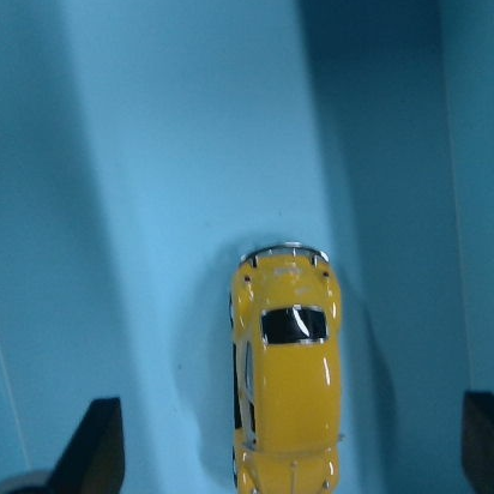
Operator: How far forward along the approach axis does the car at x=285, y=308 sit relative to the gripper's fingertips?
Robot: about 7.0 cm
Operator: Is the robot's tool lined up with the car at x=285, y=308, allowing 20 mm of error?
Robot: yes
